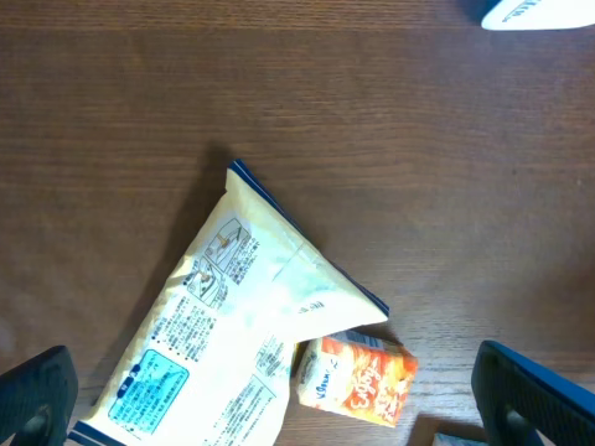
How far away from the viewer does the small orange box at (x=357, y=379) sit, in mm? 280 millimeters.
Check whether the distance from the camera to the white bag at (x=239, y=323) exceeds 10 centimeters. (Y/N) Y.
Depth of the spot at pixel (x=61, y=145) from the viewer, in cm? 25.8 centimeters.
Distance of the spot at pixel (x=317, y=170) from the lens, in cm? 28.1 centimeters.
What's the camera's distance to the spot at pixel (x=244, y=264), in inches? 9.4 inches.
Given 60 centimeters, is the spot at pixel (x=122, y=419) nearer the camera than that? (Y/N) Y.
